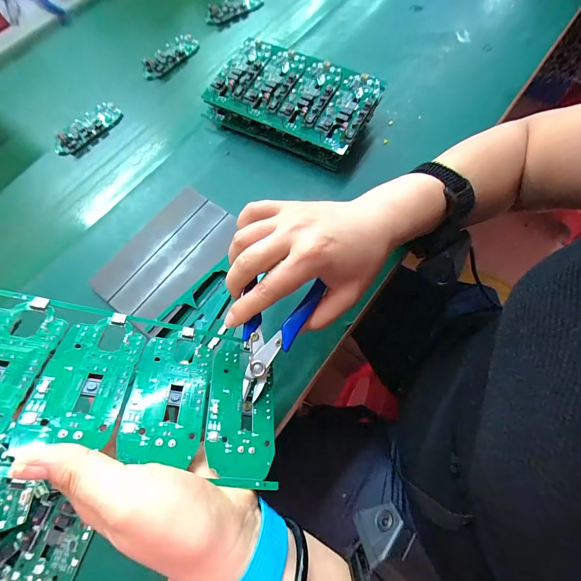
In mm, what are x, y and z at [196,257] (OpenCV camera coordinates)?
(-97, -34, 334)

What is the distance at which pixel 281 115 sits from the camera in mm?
362

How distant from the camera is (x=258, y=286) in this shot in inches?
8.82

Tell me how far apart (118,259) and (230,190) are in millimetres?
147

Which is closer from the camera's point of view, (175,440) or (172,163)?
(175,440)

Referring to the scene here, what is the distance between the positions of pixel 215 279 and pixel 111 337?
0.12 m

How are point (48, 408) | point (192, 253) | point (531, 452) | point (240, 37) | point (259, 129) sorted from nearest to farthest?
point (48, 408) → point (531, 452) → point (192, 253) → point (259, 129) → point (240, 37)

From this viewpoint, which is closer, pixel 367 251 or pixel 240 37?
pixel 367 251

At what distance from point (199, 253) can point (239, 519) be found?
24.1 centimetres

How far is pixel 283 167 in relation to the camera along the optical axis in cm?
38.5

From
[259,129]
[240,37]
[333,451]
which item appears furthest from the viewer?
[240,37]

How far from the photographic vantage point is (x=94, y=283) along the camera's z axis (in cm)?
32.7

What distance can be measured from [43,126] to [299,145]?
0.57 m

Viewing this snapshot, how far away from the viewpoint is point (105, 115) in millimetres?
430

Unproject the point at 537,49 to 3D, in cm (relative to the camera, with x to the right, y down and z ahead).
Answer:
(32.6, -31.8, 42.4)

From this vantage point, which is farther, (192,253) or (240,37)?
(240,37)

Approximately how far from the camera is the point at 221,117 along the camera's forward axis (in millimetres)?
402

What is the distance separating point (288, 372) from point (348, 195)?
0.721 feet

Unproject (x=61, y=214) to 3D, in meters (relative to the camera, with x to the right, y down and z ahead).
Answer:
(-0.277, -0.092, 0.391)

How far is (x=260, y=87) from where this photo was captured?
1.224 ft

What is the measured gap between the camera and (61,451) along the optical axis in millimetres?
151

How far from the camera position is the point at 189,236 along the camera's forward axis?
1.125 ft
